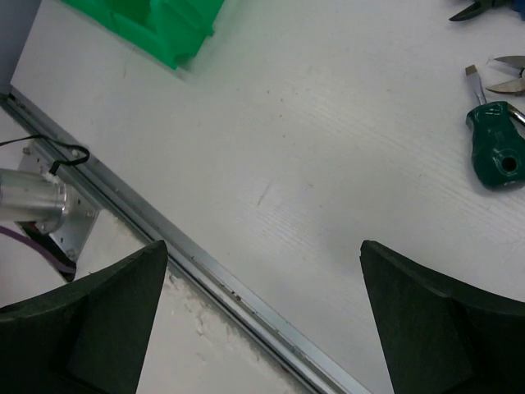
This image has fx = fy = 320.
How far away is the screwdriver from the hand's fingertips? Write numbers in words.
Seventeen centimetres

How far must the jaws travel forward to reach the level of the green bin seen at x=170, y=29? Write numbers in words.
Twenty-five centimetres

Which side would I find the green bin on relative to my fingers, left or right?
Left

